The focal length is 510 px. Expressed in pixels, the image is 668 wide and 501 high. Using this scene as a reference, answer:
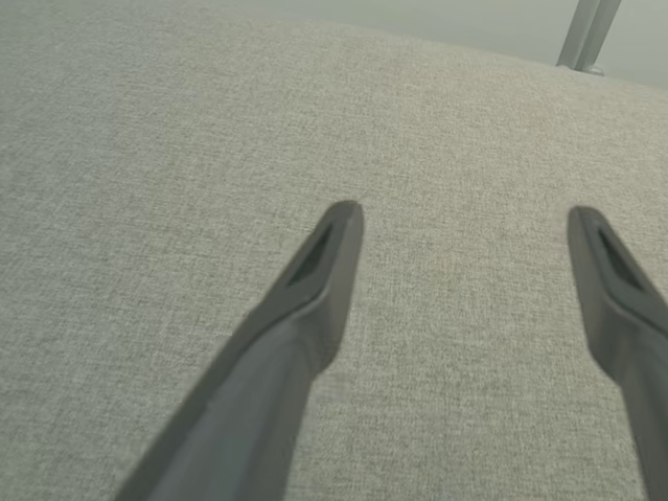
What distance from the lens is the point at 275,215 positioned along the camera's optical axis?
237mm

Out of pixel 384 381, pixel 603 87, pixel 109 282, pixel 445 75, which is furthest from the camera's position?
pixel 603 87

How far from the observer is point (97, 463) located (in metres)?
0.17

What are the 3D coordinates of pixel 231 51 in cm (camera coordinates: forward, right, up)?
(34.1, -6.6, 13.0)

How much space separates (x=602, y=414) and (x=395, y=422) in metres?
0.08

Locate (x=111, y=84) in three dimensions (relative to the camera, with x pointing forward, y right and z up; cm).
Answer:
(30.1, -12.0, 9.2)

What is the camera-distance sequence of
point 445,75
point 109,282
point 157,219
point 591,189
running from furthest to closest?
point 445,75 → point 591,189 → point 157,219 → point 109,282

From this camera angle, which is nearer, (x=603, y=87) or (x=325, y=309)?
(x=325, y=309)

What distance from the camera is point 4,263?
8.50 inches

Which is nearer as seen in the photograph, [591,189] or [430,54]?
[591,189]

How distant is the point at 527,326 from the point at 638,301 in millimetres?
136

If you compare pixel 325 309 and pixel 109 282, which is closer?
pixel 325 309

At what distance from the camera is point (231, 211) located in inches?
9.32

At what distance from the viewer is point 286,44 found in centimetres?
35.9

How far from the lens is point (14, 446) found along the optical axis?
17.5 centimetres

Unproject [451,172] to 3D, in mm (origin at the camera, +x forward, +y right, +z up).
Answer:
(264, 62, 42)

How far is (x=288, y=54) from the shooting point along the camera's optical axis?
34.5 cm

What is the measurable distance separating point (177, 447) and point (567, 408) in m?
0.16

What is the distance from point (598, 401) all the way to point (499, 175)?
5.08 inches

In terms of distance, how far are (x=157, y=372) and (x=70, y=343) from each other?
0.104 ft

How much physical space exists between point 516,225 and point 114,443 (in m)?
0.18

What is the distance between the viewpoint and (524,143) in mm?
289

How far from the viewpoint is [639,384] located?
0.07 metres
